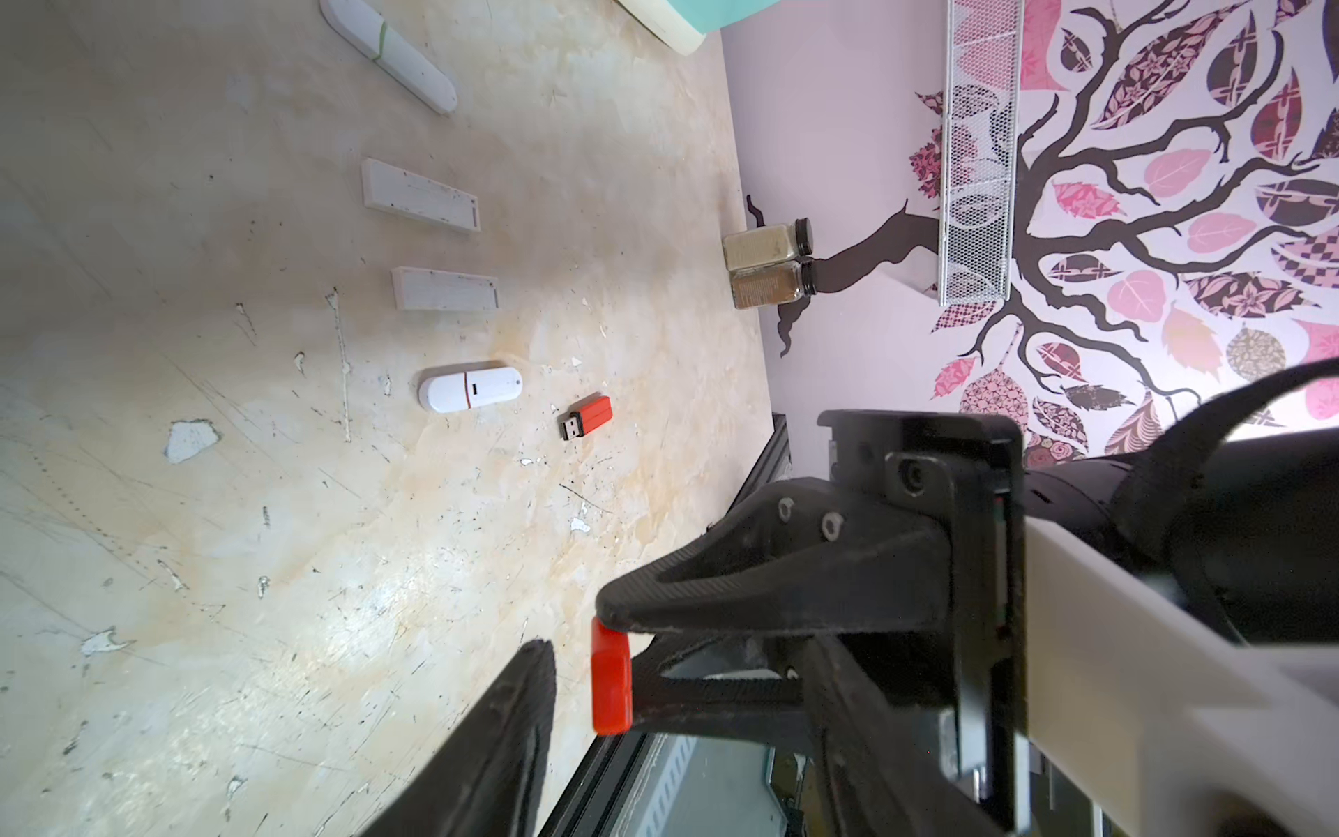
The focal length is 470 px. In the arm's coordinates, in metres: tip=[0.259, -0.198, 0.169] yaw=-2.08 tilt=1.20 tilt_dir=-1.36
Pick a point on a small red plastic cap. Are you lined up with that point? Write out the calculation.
Small red plastic cap: at (611, 686)
Going straight down, the gripper lands at: (620, 656)
Gap right in the image: about -0.002 m
Gap up in the image: about -0.005 m
Image right, in the arm's axes = (cos(yaw), sin(yaw)) = (cos(-2.08), sin(-2.08)) = (-0.487, -0.873)
Image up, in the arm's axes = (-sin(yaw), cos(yaw)) = (0.873, -0.487)
Move = gap right * image right + gap up * image up = -0.002 * (-0.487, -0.873) + (-0.005) * (0.873, -0.487) = (-0.003, 0.004) m
Goal = tip + move = (0.259, -0.198) + (-0.003, 0.004) = (0.256, -0.194) m
Distance to move = sqrt((-0.003)^2 + 0.004^2) = 0.005 m
Lined up (within 0.02 m)? 0.005 < 0.02, so yes
